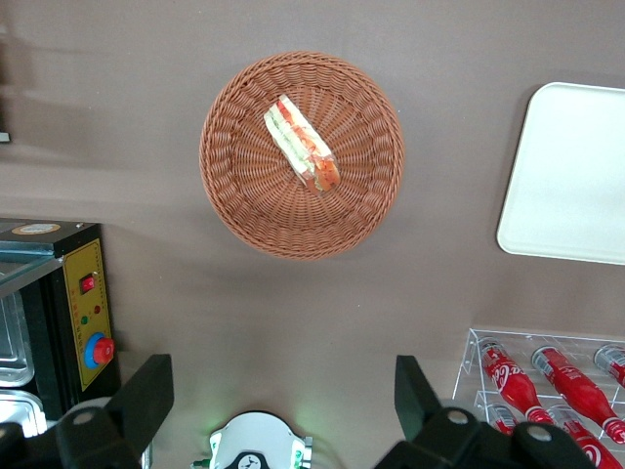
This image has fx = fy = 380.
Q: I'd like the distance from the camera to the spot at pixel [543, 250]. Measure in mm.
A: 626 millimetres.
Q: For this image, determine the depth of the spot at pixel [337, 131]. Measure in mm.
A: 569 millimetres.
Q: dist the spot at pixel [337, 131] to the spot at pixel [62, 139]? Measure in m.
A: 0.432 metres.
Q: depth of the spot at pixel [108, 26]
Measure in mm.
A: 546 millimetres.
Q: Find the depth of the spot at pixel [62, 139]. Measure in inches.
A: 23.4 inches.
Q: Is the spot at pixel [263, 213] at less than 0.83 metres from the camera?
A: Yes.
